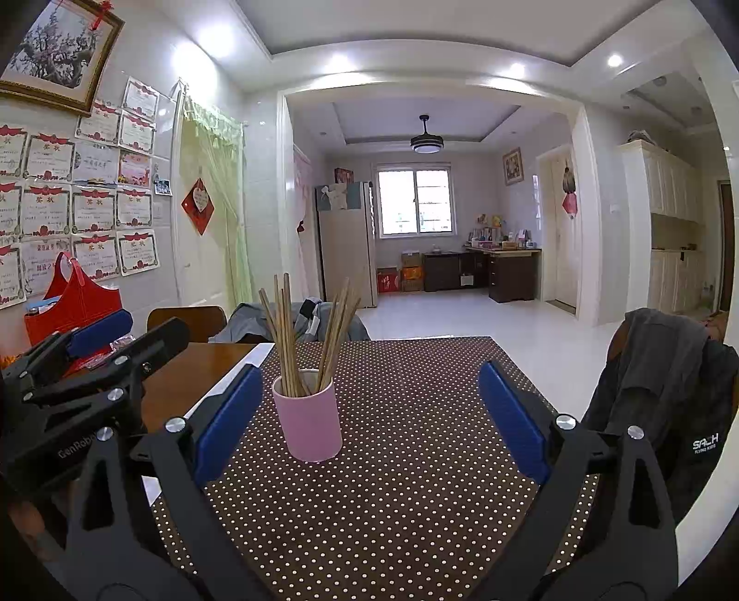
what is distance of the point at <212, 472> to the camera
Its depth is about 0.06 meters.
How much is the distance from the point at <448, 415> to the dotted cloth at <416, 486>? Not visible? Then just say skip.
~0.15 meters
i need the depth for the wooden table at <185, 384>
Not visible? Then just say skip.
0.51 meters from the camera.
